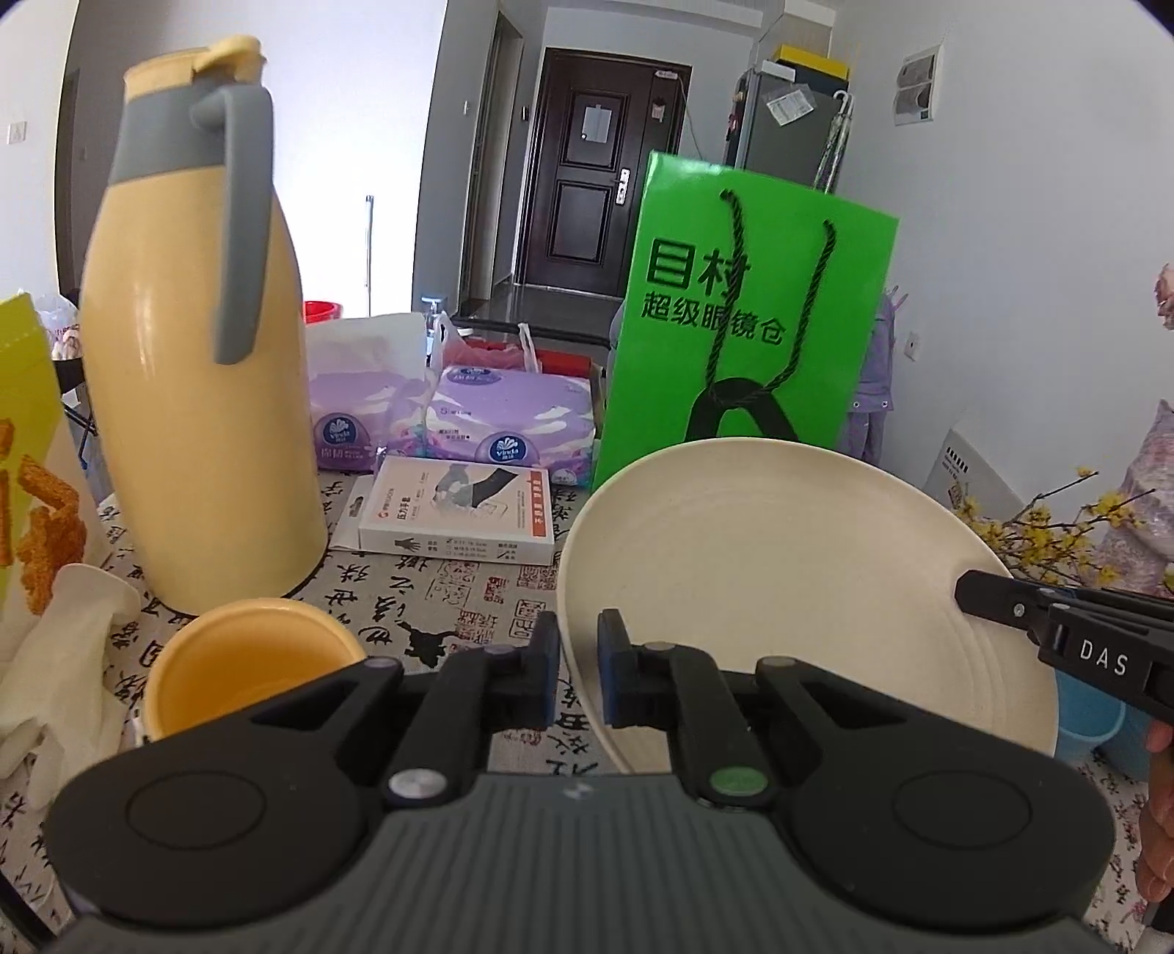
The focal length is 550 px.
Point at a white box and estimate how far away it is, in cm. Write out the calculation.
Location: (461, 514)
Endpoints: (363, 502), (550, 519)
Span in the image = √((550 − 363)² + (519 − 502)²) = 188 px
Physical span ≈ 13.0 cm
Depth = focal length × physical span / span in the image = 550 × 13.0 / 188 = 38.0 cm
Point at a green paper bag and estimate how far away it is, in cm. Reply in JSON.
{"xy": [742, 323], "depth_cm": 33.4}
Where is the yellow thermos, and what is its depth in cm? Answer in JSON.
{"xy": [197, 382], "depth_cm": 20.8}
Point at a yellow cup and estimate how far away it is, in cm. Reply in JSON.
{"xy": [249, 660], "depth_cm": 20.0}
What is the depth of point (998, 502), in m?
1.05
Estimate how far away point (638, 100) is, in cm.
360.5
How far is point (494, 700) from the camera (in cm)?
9.1
